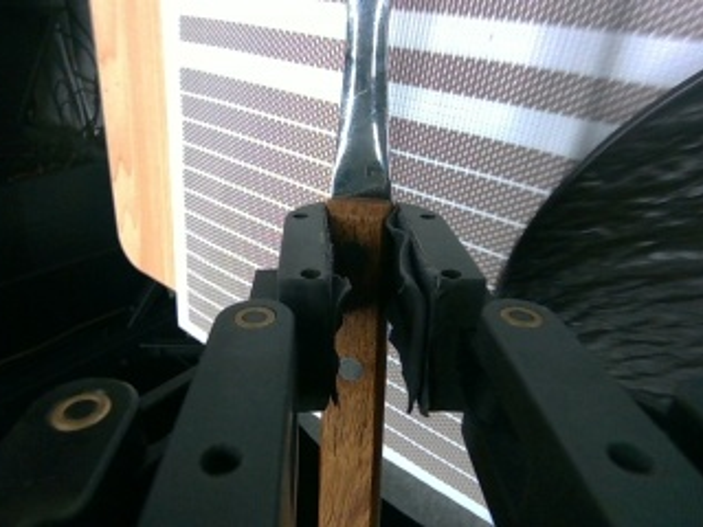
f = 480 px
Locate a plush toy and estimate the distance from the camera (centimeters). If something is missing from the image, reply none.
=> none
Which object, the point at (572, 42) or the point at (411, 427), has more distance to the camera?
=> the point at (411, 427)
